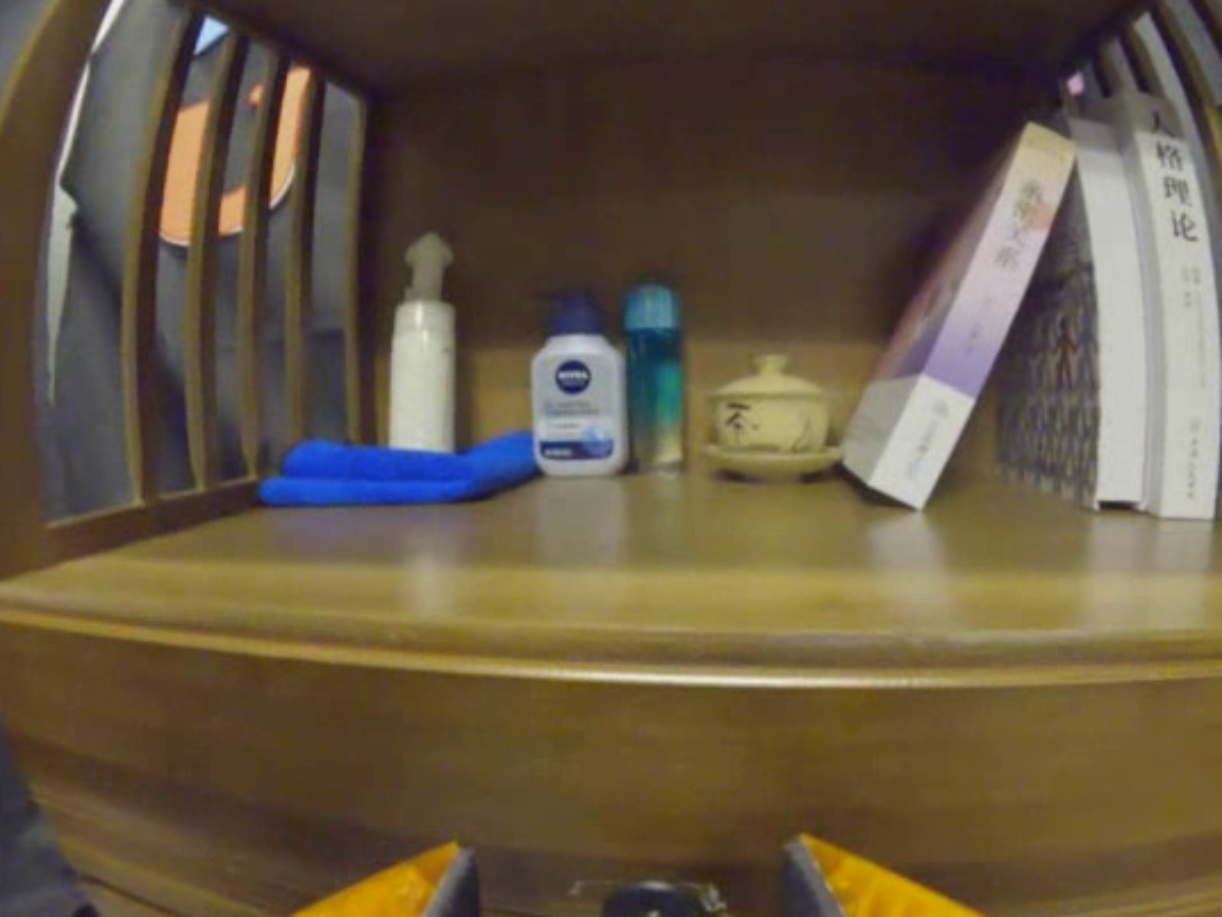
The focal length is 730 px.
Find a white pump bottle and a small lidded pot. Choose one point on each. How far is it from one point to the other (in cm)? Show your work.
White pump bottle: pixel (422, 349), depth ≈ 45.9 cm
Small lidded pot: pixel (770, 415), depth ≈ 40.6 cm
Gap in the image plane ≈ 23.2 cm
Depth gap = 45.9 - 40.6 = 5.3 cm
Total distance = √(gap in the image plane² + depth gap²) = √(23.2² + 5.3²) = 23.8 cm
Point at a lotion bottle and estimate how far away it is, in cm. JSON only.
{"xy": [579, 390], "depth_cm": 45.4}
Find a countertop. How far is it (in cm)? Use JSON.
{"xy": [736, 588], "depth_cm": 19.4}
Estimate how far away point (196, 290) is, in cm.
31.5
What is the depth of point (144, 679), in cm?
17.6
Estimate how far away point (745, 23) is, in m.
0.355
